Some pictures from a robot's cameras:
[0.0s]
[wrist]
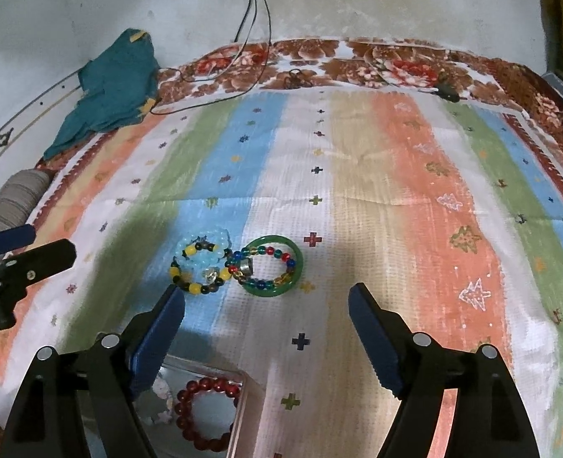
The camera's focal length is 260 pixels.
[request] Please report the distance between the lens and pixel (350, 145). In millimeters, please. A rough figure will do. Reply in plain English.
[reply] Depth: 399 millimetres.
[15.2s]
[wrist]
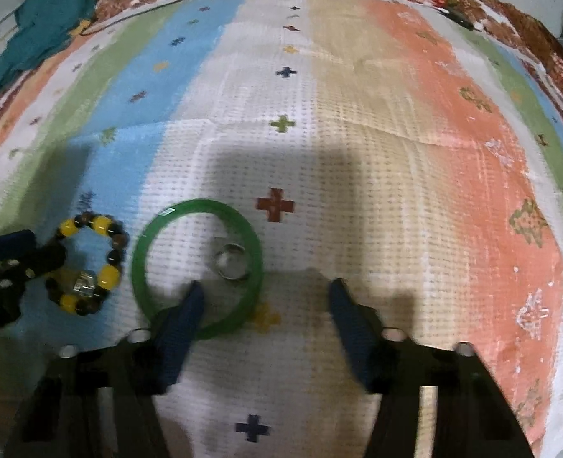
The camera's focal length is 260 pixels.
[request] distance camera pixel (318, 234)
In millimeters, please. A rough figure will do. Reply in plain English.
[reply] Approximately 129 millimetres.
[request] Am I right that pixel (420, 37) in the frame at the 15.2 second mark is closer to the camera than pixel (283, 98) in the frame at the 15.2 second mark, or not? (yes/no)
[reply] No
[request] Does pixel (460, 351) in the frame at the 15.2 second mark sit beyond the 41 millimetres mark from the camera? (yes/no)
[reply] Yes
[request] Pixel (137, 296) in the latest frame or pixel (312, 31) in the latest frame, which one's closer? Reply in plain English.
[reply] I'd say pixel (137, 296) in the latest frame.
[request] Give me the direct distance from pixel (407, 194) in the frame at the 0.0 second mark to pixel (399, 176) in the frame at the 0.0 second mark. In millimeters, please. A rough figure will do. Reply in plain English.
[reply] They're about 38 millimetres apart.
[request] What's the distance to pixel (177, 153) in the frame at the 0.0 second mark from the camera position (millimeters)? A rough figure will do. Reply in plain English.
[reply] The camera is 462 millimetres from pixel (177, 153) in the frame at the 0.0 second mark.
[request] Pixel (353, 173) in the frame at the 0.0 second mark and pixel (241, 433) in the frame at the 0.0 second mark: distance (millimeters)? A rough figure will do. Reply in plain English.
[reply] I'd say 331 millimetres.
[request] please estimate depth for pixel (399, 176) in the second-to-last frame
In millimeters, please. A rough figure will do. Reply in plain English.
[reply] Roughly 332 millimetres from the viewpoint.
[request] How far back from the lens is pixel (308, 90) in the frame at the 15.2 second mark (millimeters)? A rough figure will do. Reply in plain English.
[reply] It's about 171 millimetres away.
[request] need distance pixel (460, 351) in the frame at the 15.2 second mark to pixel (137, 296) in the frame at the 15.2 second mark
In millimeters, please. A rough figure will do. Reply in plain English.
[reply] Straight line: 148 millimetres.
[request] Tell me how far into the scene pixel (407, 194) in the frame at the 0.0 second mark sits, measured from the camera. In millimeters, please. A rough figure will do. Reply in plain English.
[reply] It's about 308 millimetres away.
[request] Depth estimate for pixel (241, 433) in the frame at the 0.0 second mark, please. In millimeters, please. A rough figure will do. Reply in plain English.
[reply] Roughly 122 millimetres from the viewpoint.
